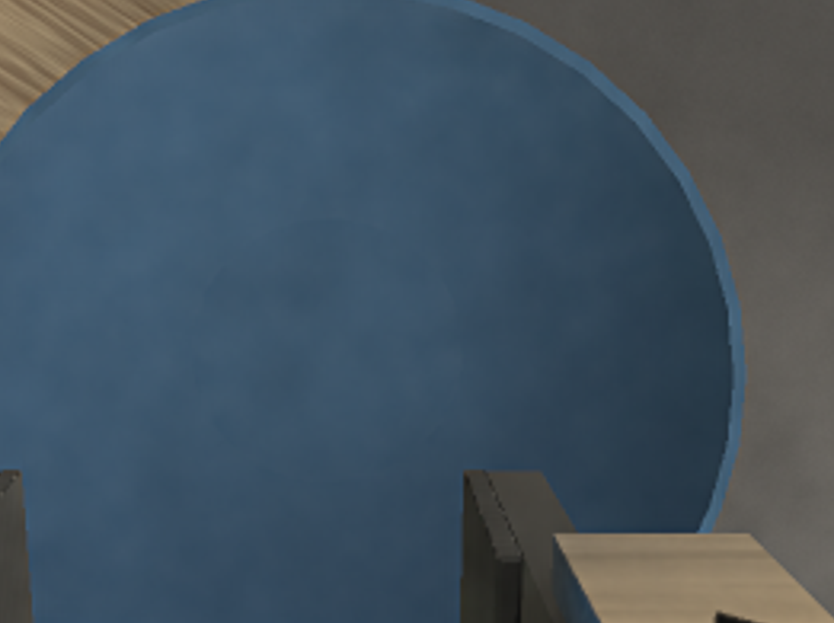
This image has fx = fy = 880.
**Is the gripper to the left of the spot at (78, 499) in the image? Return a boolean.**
False

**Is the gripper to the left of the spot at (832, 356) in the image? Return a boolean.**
True

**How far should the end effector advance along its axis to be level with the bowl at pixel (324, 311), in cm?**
Approximately 15.9 centimetres

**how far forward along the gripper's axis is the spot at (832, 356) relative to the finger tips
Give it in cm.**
Approximately 16.7 centimetres

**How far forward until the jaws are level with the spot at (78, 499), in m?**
Approximately 0.135 metres

